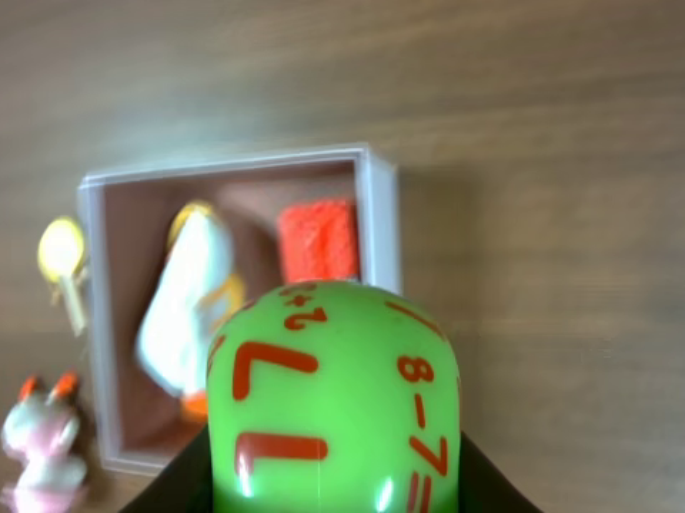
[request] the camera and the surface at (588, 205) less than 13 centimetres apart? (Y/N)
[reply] N
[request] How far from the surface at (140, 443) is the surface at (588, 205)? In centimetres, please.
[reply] About 34.8 centimetres, straight-line.
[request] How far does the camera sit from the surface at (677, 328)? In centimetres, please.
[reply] The depth is 28.5 centimetres.
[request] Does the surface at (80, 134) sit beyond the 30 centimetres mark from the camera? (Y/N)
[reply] Y
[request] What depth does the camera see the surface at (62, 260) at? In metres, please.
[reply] Depth: 0.408 metres.
